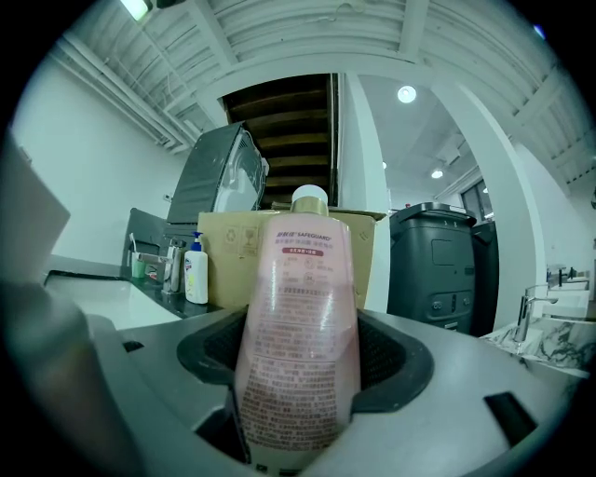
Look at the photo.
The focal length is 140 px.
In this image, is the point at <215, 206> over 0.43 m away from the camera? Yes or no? yes
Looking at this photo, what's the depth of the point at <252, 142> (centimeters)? 102 cm
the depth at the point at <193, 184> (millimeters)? 800 mm
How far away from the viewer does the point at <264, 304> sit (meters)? 0.08 m
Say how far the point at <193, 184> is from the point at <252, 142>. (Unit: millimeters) 601 mm
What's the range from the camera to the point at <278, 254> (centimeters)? 9 cm
